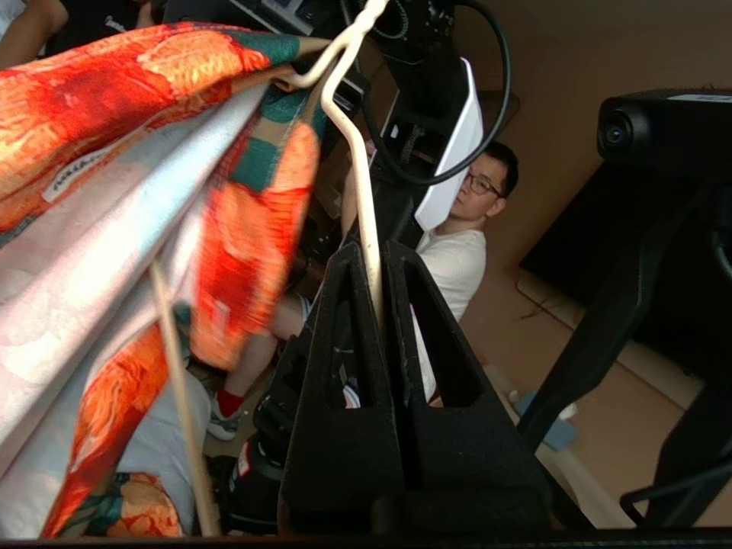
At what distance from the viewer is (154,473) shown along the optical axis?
1.806 ft

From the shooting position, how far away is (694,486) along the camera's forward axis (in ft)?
0.626

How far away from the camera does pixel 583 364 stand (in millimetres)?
245

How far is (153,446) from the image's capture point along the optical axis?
1.947ft

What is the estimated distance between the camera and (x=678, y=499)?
194 mm

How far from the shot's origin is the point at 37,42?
1.415 meters
